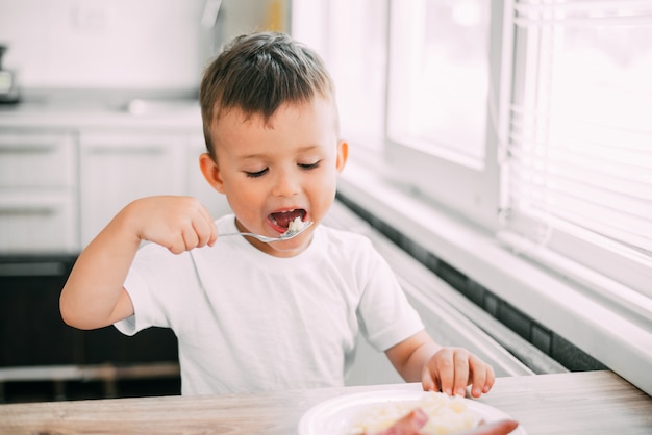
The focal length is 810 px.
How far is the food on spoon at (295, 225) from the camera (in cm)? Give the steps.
Opposite edges: (284, 233), (303, 220)
Real size across the line of sight ≈ 3.1 cm
Size in the image = √((303 − 284)² + (233 − 220)²) = 23 px
Depth = focal length × real size / size in the image = 810 × 3.1 / 23 = 109.2 cm
